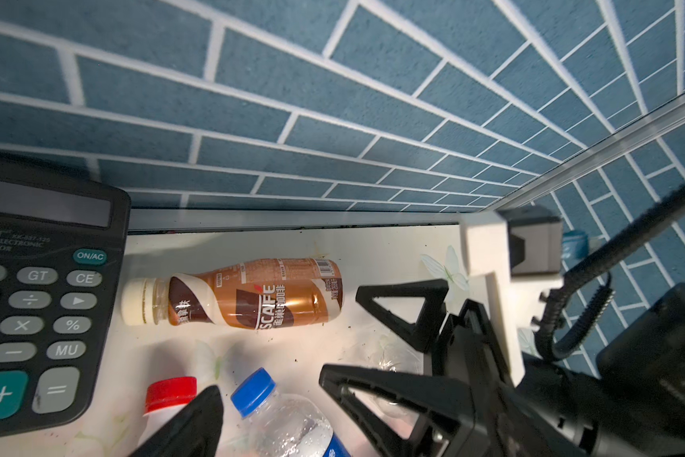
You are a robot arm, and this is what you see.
Once the picture is rotated 180 degrees, which would have the smaller top-origin y pixel value, the brown bottle near <260, 293> or the blue-capped bottle near <273, 441>? the blue-capped bottle
If this photo were flipped left-to-right, would the blue-capped bottle near <273, 441> appear to the left or right of the calculator? left
If you push the calculator sideways from its right side, as seen from the camera, does it move away from the gripper or toward the gripper? away from the gripper
